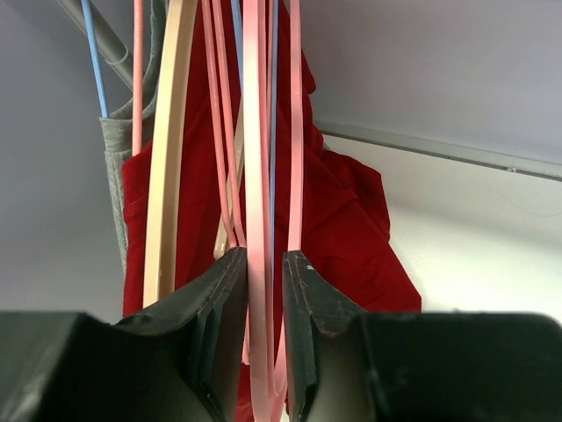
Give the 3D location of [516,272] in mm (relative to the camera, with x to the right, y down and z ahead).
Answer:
(334, 78, 473)

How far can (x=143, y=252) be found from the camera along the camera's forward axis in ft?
0.542

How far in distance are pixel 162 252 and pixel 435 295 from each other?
1.445 ft

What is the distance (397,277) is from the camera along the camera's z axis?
0.474m

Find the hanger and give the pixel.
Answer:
[255, 176]

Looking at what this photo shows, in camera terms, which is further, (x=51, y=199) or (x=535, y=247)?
(x=535, y=247)

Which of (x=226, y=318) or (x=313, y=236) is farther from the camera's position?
(x=313, y=236)

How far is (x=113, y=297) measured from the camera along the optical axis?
492 mm

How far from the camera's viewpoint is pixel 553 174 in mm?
511

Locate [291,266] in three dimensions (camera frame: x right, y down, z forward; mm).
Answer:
(5, 17, 116)

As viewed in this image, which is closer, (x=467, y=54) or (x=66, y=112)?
(x=66, y=112)

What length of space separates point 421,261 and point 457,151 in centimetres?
19.5

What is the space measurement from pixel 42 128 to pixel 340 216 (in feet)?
1.225

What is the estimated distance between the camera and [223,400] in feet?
0.321

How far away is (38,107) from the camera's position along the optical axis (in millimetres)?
325

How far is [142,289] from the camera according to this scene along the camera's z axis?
16.2cm

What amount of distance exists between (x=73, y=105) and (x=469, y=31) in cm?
43.2

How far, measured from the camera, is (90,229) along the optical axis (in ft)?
1.389
